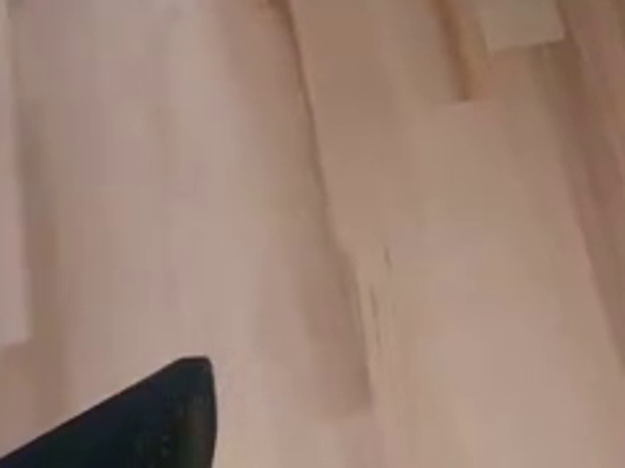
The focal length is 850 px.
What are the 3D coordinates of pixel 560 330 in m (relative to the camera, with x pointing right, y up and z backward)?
(0.112, -0.043, -0.374)

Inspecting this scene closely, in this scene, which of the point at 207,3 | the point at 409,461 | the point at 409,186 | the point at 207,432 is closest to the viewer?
the point at 207,432

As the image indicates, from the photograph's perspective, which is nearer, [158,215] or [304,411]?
[304,411]

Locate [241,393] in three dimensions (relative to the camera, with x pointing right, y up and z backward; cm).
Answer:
(-2.9, -6.8, -37.0)

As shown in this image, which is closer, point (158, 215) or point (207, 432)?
point (207, 432)

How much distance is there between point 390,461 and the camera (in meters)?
0.36

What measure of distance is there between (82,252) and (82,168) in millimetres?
41

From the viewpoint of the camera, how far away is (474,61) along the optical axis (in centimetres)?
42.4

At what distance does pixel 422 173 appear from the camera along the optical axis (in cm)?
40.3

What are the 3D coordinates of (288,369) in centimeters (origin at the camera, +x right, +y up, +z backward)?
(-0.9, -5.9, -37.3)

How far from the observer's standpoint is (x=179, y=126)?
417mm

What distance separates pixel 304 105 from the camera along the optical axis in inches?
16.50

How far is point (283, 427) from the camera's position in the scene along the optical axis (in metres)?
0.36

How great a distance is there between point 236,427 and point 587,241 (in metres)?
0.18

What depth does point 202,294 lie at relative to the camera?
38.7 cm

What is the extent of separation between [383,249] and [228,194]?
0.249 ft

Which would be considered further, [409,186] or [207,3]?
[207,3]

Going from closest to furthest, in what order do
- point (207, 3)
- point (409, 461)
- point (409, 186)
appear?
point (409, 461) → point (409, 186) → point (207, 3)

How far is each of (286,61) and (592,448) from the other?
232 mm

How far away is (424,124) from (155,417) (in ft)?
1.11

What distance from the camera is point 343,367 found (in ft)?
1.22

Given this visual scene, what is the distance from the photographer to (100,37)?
0.44m

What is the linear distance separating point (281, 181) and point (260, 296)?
0.06 metres
